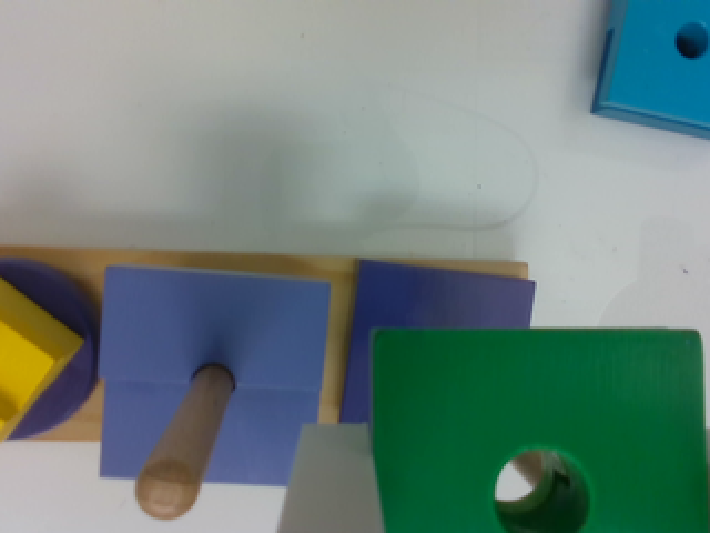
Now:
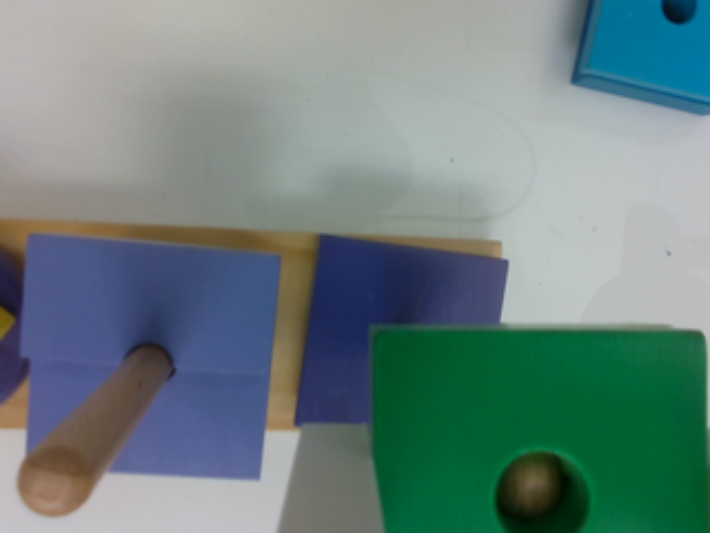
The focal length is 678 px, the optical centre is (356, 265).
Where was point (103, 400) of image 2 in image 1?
[190, 418]
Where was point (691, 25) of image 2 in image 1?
[703, 60]
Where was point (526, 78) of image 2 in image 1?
[548, 109]
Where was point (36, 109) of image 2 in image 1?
[96, 146]
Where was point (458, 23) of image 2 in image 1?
[483, 59]
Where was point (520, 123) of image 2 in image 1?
[543, 151]
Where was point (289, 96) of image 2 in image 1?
[327, 130]
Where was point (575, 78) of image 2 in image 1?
[595, 109]
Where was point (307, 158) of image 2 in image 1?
[344, 187]
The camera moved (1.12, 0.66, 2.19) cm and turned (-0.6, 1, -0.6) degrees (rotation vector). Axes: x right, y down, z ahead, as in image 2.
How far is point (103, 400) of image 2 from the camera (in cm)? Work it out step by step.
In image 1: (190, 418)
Lens distortion: small
With the camera's turn undone = (190, 418) rotated by (0.6, -1, 0.6) degrees = (176, 409)
Disparity in x = 176 - 103 = 73 px
Pixels from centre = 176 - 356 = -180 px
Depth = (focal length · move right - pixels from centre · move ahead) / disparity = (678 · 1.12 - (-180) · 2.19) / 73 = (759.36 - (-394.2)) / 73 = 1153.56 / 73 = 15.8 cm
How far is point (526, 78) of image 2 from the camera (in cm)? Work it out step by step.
In image 1: (548, 109)
Lens distortion: small
With the camera's turn undone = (548, 109) rotated by (0.6, -1, 0.6) degrees = (537, 104)
Disparity in y = 104 - 78 = 26 px
Pixels from centre = 104 - 265 = -161 px
Depth = (focal length · move down - pixels from centre · move ahead) / disparity = (678 · 0.66 - (-161) · 2.19) / 26 = (447.48 - (-352.59)) / 26 = 800.07 / 26 = 30.8 cm
